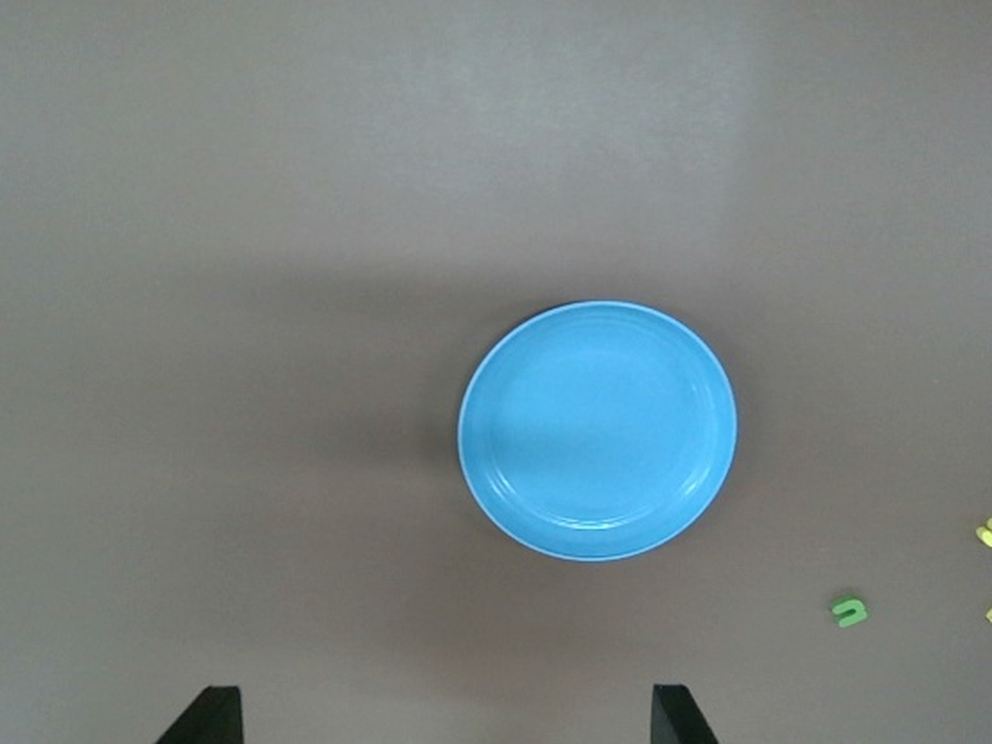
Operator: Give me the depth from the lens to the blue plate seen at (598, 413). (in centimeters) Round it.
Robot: about 51 centimeters
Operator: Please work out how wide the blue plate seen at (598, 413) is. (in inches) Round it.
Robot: about 8 inches
